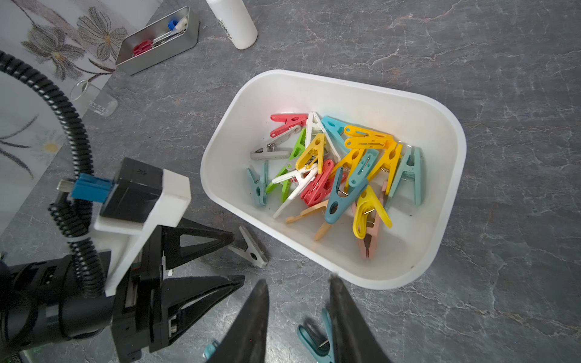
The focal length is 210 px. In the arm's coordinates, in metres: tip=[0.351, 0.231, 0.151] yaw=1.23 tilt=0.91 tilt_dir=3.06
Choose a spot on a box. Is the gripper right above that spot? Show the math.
Box: at (362, 100)
Spot straight below the gripper: (336, 280)
Offset right in the picture ≈ 0.047 m
Offset up in the picture ≈ 0.165 m
Picture right, in the arm's axes = (cos(yaw), sin(yaw)) = (cos(1.23), sin(1.23)) = (0.334, 0.942)
Picture up, in the arm's axes = (-sin(yaw), cos(yaw)) = (-0.942, 0.334)
Move = offset right * picture right + offset up * picture up = 0.047 * (0.334, 0.942) + 0.165 * (-0.942, 0.334) = (-0.140, 0.099) m
New position = tip + move = (0.351, 0.231) + (-0.140, 0.099) = (0.211, 0.330) m
Distance to move = sqrt((-0.140)^2 + 0.099^2) = 0.171 m
Lined up (within 0.02 m)? 0.171 >= 0.02, so no
